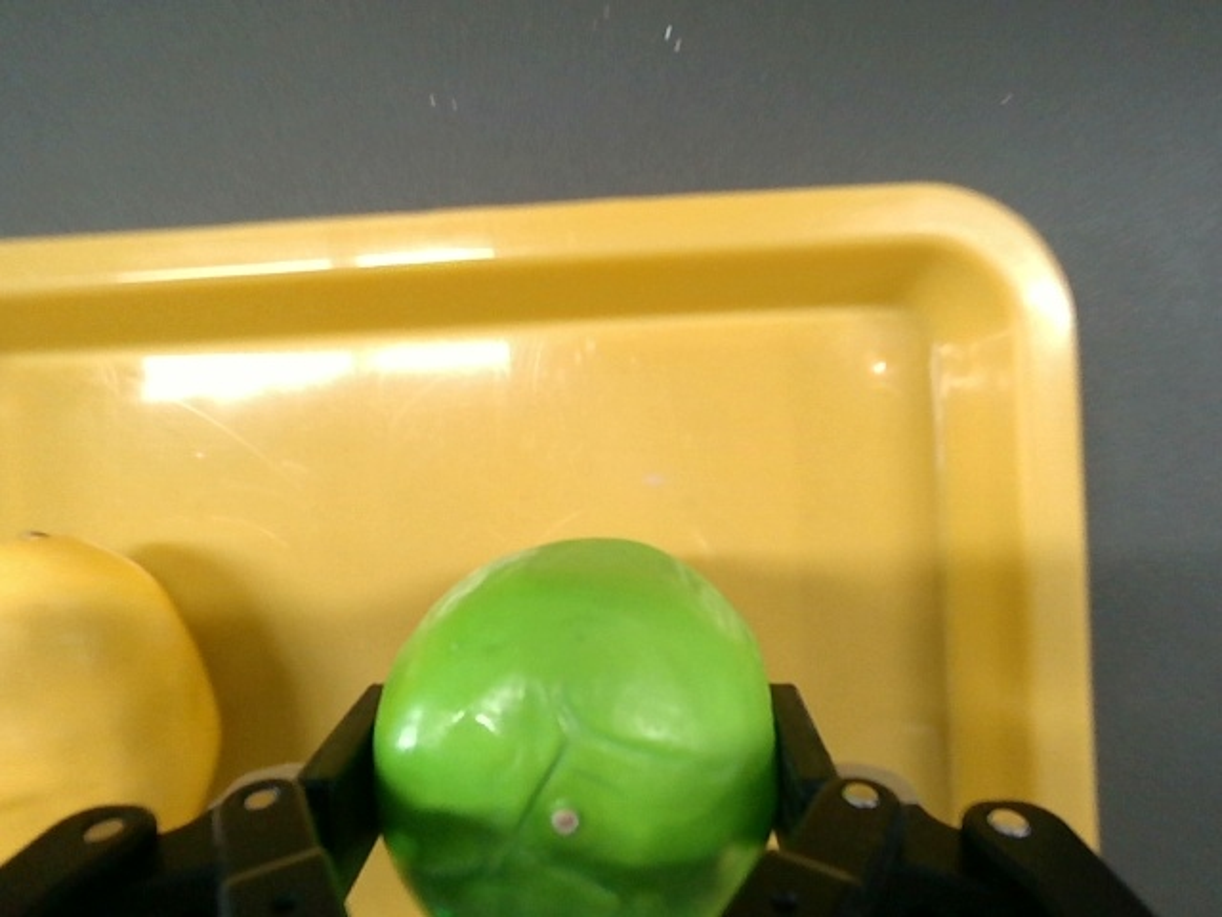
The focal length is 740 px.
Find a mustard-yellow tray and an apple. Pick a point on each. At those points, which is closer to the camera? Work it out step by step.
Mustard-yellow tray: at (808, 392), depth ≈ 20.8 cm
Apple: at (575, 725), depth ≈ 11.5 cm
Depths: 11.5 < 20.8
Closer: apple
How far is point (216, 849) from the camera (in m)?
0.102
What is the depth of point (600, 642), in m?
0.120
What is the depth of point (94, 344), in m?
0.215
